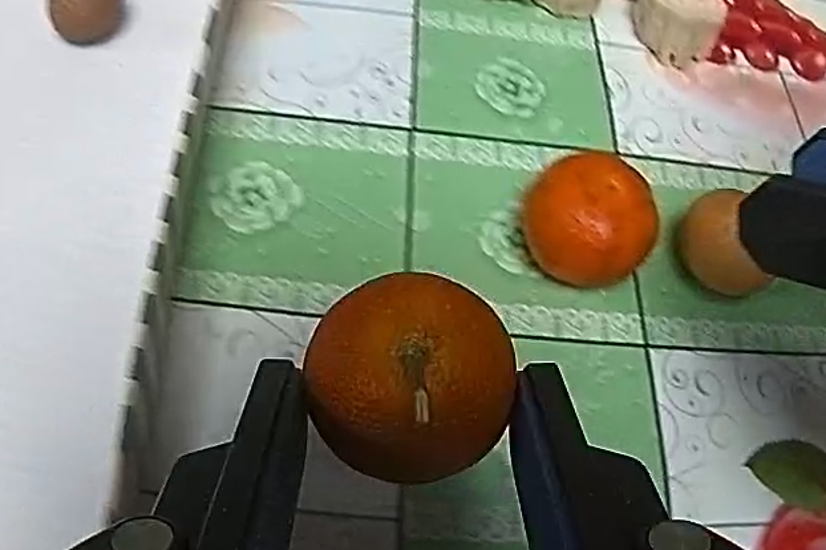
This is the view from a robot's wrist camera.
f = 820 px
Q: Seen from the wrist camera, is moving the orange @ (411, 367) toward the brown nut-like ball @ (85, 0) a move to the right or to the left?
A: left
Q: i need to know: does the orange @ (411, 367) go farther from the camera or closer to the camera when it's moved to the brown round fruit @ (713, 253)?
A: farther
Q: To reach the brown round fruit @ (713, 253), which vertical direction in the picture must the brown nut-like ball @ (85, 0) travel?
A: down
